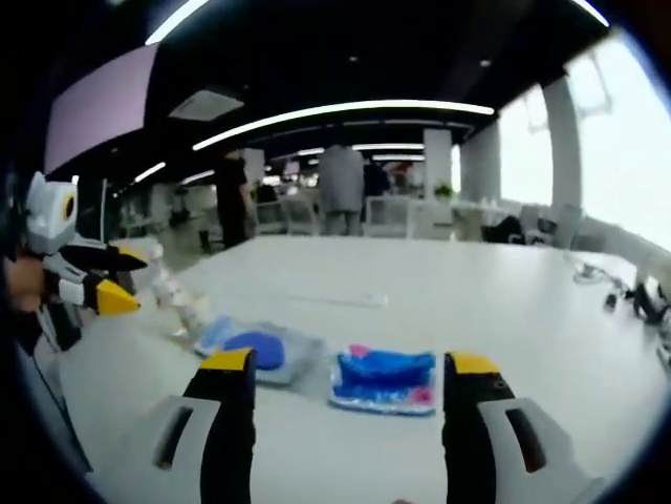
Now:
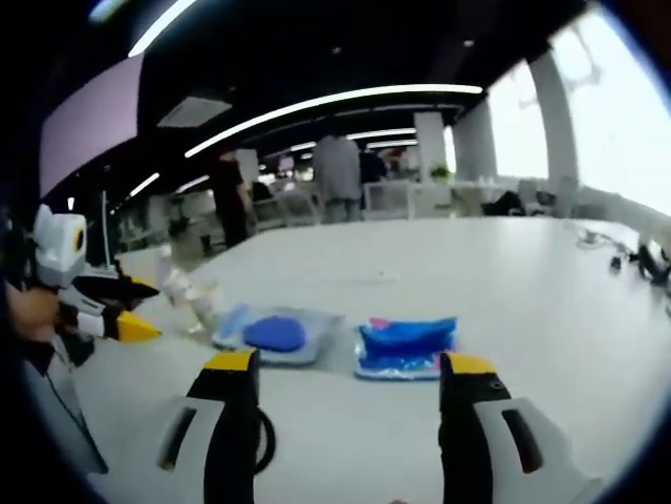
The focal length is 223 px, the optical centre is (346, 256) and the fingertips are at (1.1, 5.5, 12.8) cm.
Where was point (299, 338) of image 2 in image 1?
[279, 356]
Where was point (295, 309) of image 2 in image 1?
[277, 326]
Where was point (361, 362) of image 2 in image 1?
[335, 390]
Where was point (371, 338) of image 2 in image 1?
[348, 367]
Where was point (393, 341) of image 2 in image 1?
[370, 372]
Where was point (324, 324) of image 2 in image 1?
[304, 347]
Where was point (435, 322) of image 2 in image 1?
[415, 357]
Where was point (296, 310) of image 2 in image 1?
[278, 328]
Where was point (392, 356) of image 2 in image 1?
[368, 387]
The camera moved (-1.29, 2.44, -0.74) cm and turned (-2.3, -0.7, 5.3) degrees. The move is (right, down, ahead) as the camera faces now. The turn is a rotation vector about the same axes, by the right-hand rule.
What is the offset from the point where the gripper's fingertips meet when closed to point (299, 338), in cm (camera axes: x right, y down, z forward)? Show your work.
Match in image 1: (279, 356)
Lens distortion: too large to triangulate
Depth: about 30.6 cm
Right of the camera: about -6.9 cm
Down from the camera: about 12.1 cm
Offset = (right, down, depth) - fingertips = (-6.9, 12.1, 30.6) - (1.1, 5.5, 12.8) = (-8.0, 6.6, 17.8) cm
Between the fingers? no
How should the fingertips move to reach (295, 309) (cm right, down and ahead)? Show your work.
Match in image 1: (277, 326)
Lens distortion: too large to triangulate
Depth: about 37.4 cm
Right of the camera: about -8.9 cm
Down from the camera: about 9.3 cm
Offset = (right, down, depth) - fingertips = (-8.9, 9.3, 37.4) - (1.1, 5.5, 12.8) = (-10.0, 3.8, 24.6) cm
Between the fingers? no
